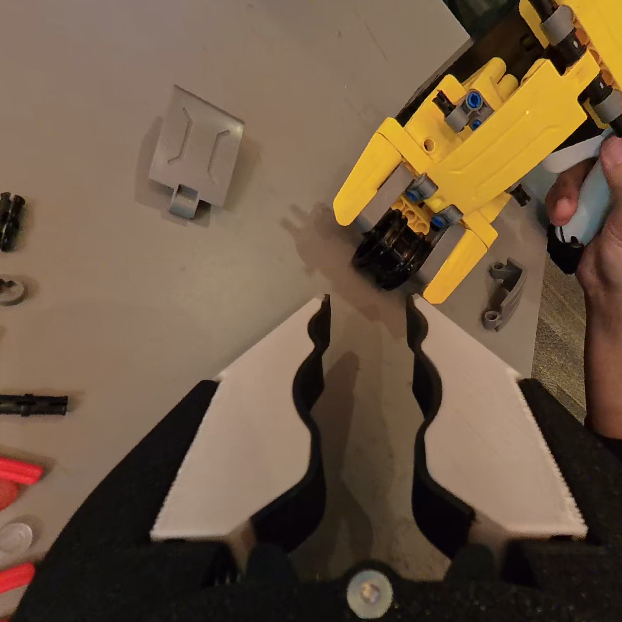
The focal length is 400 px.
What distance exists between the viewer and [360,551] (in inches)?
5.41

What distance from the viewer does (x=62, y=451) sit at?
0.370ft

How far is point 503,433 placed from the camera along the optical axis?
0.073 metres

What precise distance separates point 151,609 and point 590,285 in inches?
13.34

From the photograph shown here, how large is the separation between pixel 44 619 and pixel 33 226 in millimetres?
107

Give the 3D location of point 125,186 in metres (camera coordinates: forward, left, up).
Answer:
(0.148, 0.059, 0.039)

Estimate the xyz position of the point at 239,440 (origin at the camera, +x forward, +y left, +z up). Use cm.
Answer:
(8.0, 1.3, -2.6)

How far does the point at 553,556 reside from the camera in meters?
0.052

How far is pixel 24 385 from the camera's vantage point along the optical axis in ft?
0.378

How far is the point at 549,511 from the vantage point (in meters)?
0.058

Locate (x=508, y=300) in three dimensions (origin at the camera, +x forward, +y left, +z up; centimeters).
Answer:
(20.8, -11.2, 0.5)

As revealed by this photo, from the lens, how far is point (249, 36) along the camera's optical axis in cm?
20.4

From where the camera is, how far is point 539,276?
27.0 cm

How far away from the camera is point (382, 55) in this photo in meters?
0.261
